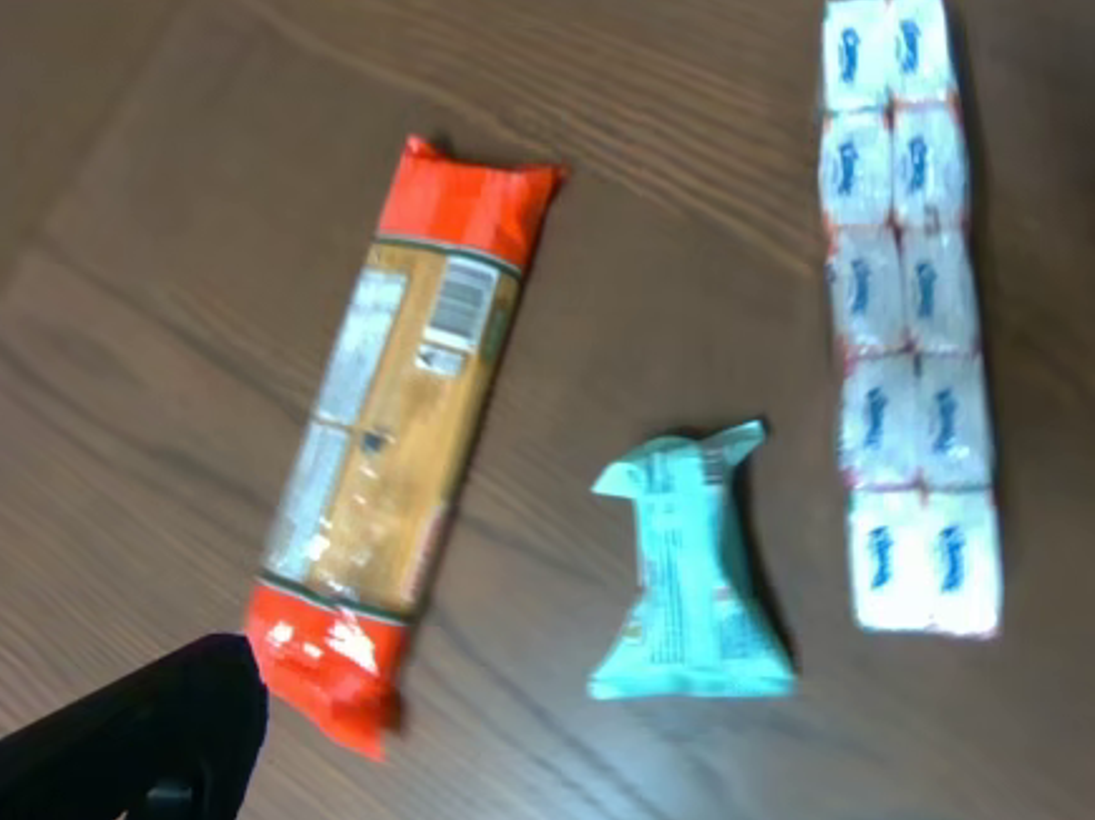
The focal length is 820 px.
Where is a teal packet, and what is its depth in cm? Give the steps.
Position in the image: (696, 647)
Edges: (686, 440), (691, 696)
Size in the image = √((691 − 686)² + (696 − 440)²) = 256 px
True size ≈ 11.1 cm
Distance from the camera = focal length × true size ÷ size in the image = 820 × 11.1 ÷ 256 = 35.6 cm
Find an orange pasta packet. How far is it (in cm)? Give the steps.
Position in the image: (358, 524)
Edges: (307, 712), (474, 166)
Size in the image = √((474 − 307)² + (712 − 166)²) = 571 px
True size ≈ 27.7 cm
Distance from the camera = focal length × true size ÷ size in the image = 820 × 27.7 ÷ 571 = 39.8 cm
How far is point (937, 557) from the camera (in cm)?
29.9
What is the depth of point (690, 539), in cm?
34.7
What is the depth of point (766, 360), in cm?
40.2
